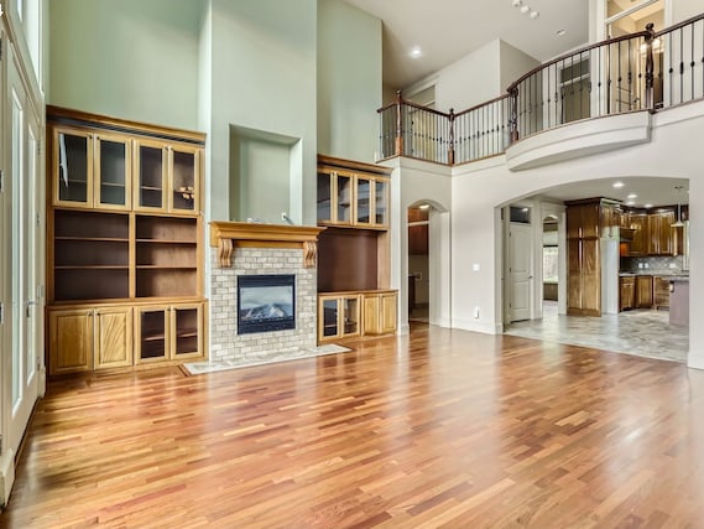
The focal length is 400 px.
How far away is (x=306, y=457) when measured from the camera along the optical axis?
8.46ft

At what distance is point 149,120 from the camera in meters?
5.24

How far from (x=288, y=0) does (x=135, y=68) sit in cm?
237

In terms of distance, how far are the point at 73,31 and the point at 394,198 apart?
198 inches

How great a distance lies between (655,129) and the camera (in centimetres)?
514

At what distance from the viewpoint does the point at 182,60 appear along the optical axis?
546 cm

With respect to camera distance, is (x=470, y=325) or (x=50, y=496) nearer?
(x=50, y=496)

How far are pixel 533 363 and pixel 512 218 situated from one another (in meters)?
4.30

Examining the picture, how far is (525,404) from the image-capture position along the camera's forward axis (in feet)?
11.8

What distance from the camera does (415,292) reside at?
1095 cm

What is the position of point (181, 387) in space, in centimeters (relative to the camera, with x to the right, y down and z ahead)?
(-175, 126, 405)

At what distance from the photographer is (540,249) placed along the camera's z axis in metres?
9.05

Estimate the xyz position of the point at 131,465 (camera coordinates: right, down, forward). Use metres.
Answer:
(-1.38, 1.25, 2.46)

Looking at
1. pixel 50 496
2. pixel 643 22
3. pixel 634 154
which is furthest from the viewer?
pixel 643 22

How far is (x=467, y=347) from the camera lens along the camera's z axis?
5.98 meters

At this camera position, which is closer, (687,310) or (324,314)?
(324,314)

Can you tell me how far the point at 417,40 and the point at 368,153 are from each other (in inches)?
108

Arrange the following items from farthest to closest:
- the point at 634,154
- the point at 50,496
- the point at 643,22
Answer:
1. the point at 643,22
2. the point at 634,154
3. the point at 50,496

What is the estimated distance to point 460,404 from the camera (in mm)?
3573

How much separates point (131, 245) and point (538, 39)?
8.32 meters

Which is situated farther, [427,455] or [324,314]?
[324,314]

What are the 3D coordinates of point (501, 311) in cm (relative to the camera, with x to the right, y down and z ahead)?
(272, 86, 731)

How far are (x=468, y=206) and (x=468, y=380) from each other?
4.13 meters
